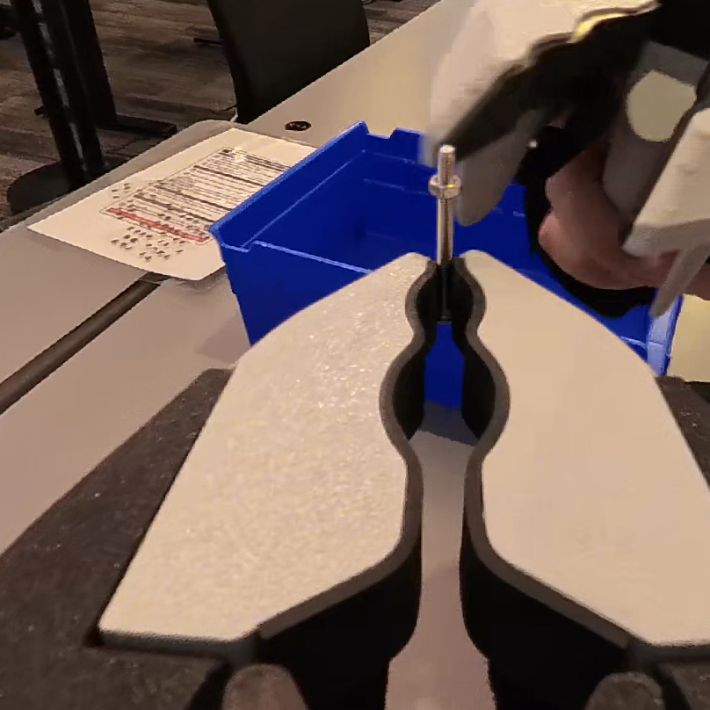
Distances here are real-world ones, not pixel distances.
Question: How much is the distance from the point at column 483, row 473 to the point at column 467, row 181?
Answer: 9.9 centimeters

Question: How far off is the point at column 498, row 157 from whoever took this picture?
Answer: 16.4 centimeters

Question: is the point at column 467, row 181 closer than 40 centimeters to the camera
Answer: Yes

